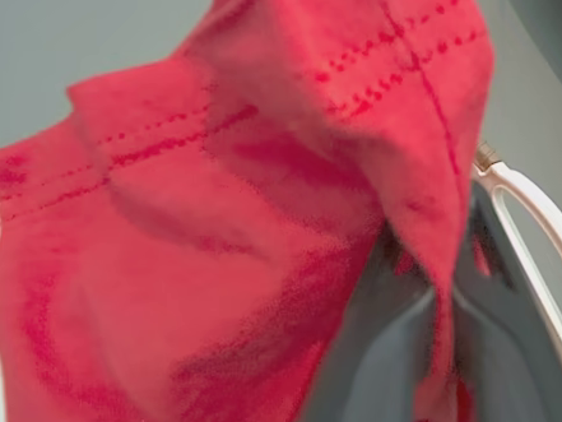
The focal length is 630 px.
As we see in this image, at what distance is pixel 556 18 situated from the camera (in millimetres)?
506

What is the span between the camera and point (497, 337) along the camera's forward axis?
7.3cm

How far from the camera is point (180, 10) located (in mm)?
491

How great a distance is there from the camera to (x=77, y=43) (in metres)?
0.476

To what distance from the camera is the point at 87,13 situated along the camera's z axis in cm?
48.6

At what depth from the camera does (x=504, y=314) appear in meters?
0.076

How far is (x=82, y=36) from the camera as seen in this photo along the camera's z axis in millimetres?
479

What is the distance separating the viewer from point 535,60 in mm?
491

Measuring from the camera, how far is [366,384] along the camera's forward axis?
0.070 m
